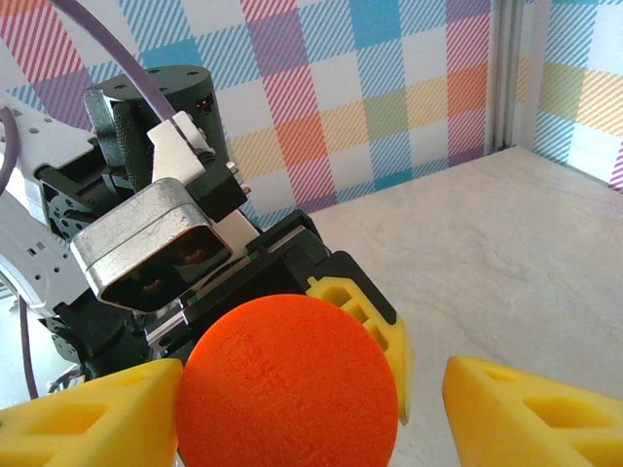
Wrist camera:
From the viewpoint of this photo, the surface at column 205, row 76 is 19.5 centimeters away.
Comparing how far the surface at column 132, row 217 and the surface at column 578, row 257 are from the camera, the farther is the surface at column 578, row 257.
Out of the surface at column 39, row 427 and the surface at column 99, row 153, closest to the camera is the surface at column 39, row 427.
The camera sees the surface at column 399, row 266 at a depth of 56.6 centimeters.
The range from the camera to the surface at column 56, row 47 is 57.0 centimeters.
